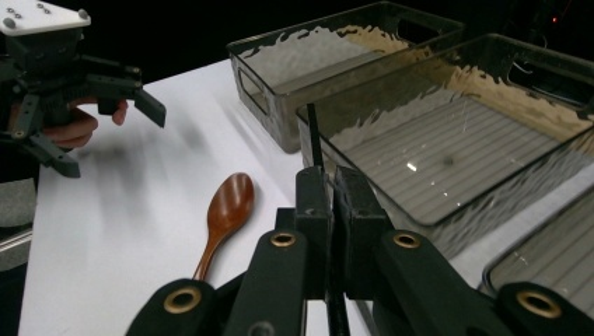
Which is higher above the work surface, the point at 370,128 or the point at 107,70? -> the point at 107,70
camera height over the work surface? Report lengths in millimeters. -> about 223 mm
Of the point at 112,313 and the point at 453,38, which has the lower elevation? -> the point at 112,313
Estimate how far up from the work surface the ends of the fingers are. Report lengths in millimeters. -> about 141 mm
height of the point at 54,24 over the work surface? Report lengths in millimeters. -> about 159 mm
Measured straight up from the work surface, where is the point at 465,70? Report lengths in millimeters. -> about 37 mm
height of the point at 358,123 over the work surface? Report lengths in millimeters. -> about 29 mm
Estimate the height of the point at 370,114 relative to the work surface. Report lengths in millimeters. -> about 35 mm
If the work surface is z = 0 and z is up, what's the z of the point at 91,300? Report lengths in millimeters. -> about 0 mm
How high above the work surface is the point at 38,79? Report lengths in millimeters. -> about 121 mm
